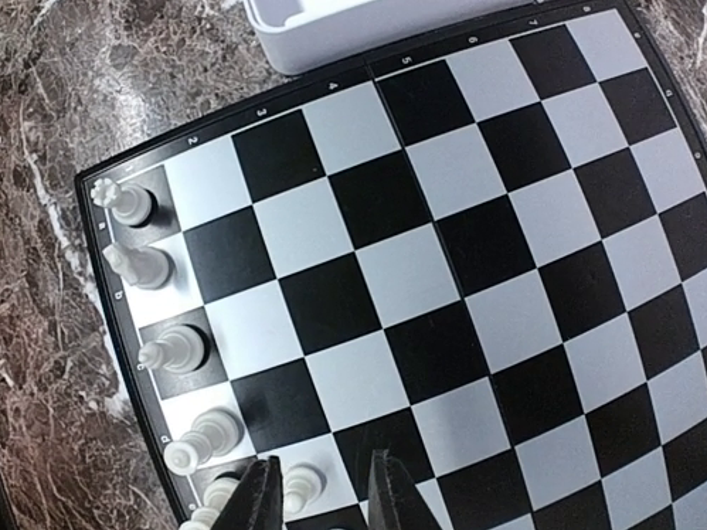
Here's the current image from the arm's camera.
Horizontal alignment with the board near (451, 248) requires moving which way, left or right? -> Right
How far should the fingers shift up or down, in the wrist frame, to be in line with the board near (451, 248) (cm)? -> 0.4 cm up
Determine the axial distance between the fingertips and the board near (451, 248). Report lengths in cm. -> 9.9 cm
